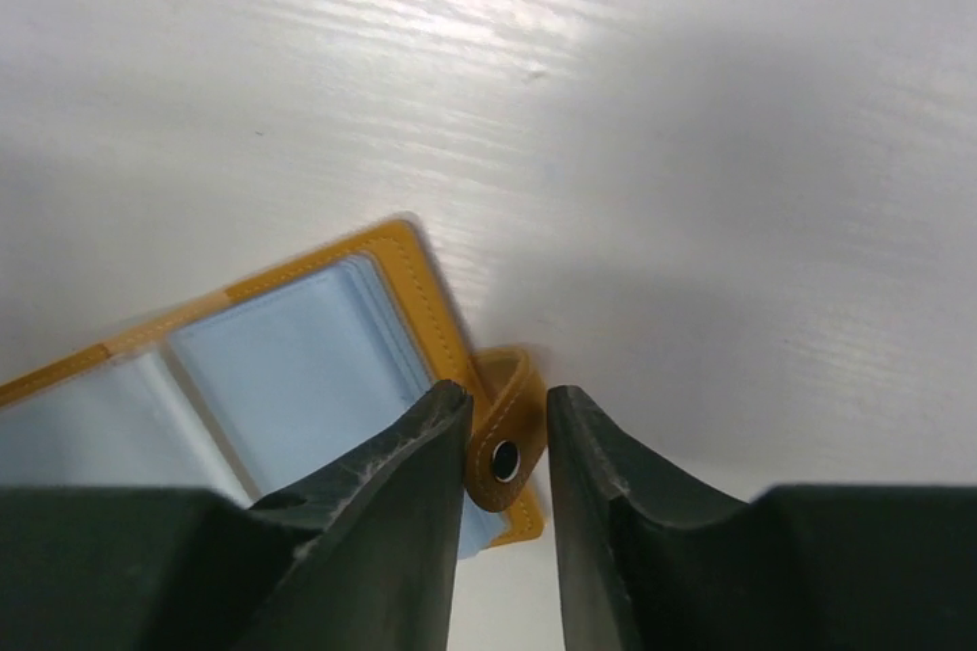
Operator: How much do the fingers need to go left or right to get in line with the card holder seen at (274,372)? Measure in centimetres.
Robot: 6.9 centimetres to the left, roughly.
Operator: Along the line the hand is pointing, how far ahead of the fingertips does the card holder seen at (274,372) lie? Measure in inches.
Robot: Still 0.7 inches.
